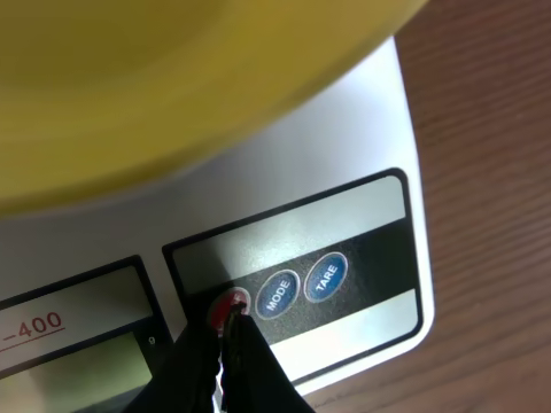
The object referred to as the MODE button is roughly 0.6 inches long.
Going straight from the scale at pixel (335, 149) to the MODE button at pixel (277, 294) covers 1.6 inches.
The depth of the scale is 3.8 inches.
